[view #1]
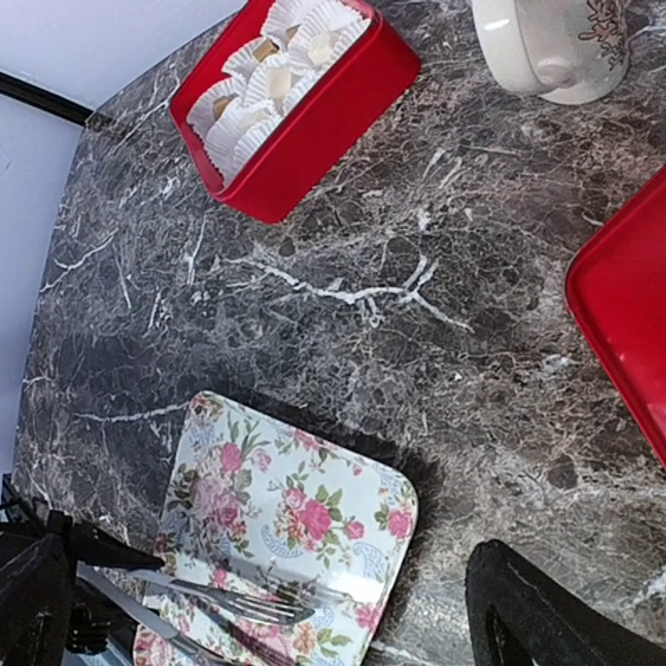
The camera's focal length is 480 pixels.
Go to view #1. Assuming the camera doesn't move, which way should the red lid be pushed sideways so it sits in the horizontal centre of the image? left
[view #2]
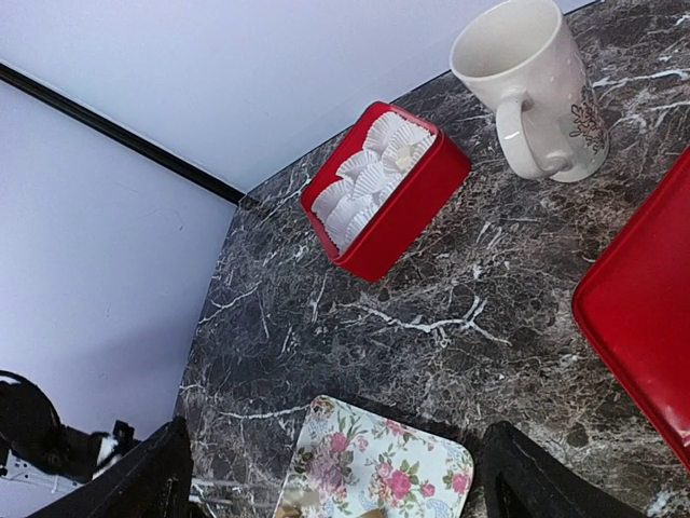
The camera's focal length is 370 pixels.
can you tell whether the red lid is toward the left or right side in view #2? right
